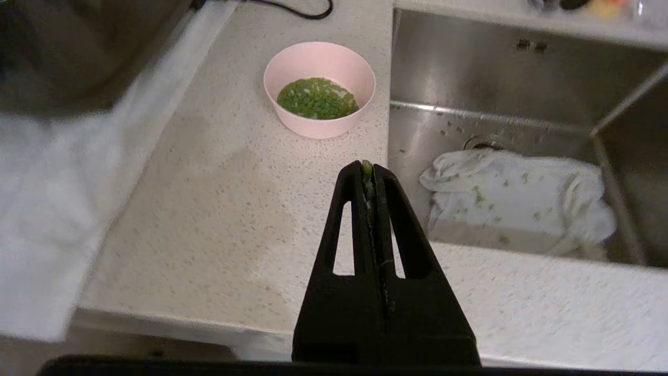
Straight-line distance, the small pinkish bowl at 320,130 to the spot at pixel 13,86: 25.1 centimetres.
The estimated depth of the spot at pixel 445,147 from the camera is 61.9 centimetres.
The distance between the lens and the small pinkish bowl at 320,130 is 33.5 centimetres.
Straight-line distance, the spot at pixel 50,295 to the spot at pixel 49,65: 18.4 centimetres.
